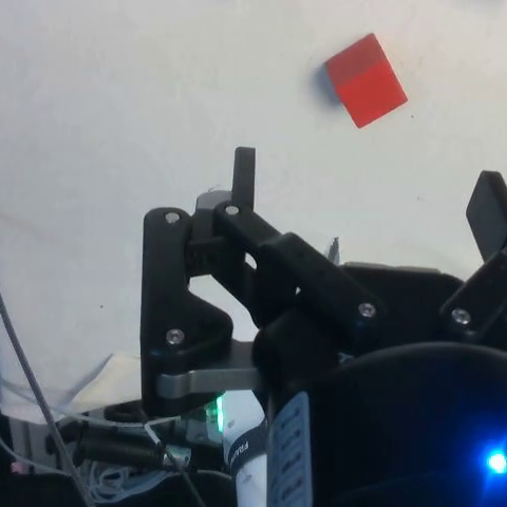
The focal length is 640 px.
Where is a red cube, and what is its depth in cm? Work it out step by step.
Location: (367, 79)
Edge pixels: (346, 47), (382, 115)
Size in pixels = √((382 − 346)² + (115 − 47)²) = 77 px
True size ≈ 6.8 cm
Depth = focal length × true size / size in pixels = 640 × 6.8 / 77 = 56.5 cm
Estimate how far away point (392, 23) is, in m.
0.563
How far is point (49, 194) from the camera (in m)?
0.644
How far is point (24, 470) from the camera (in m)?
0.976
